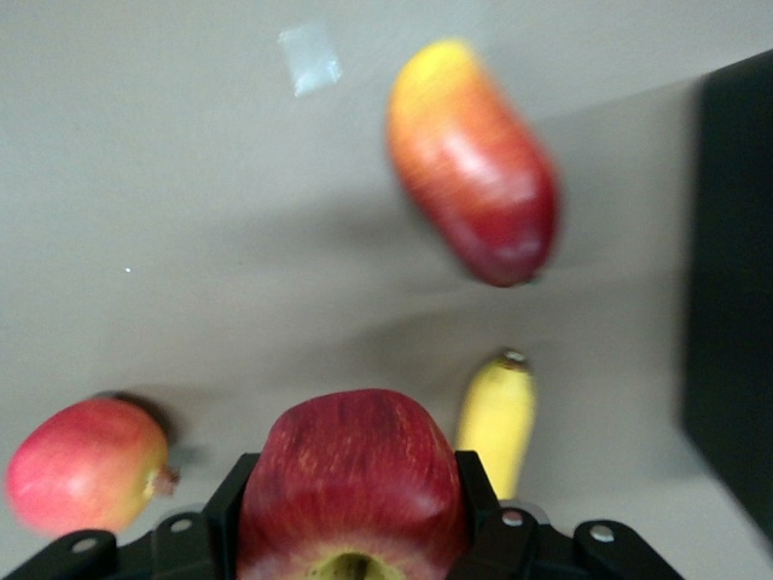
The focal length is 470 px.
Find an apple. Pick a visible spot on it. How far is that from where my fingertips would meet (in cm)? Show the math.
Where the fingertips would meet: at (360, 472), depth: about 16.4 cm
Apple: at (349, 483), depth: about 11.6 cm
Forward = object depth - fingertip depth = 11.6 - 16.4 = -4.8 cm
Right of the fingertips: about 0.0 cm
Down from the fingertips: about -1.5 cm
Distance = sqrt(forward^2 + right^2 + down^2) = sqrt((-4.8)^2 + 0.0^2 + (-1.5)^2) = 5.0 cm
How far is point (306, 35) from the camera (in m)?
0.238
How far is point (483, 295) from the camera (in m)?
0.280
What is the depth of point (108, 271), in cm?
27.9
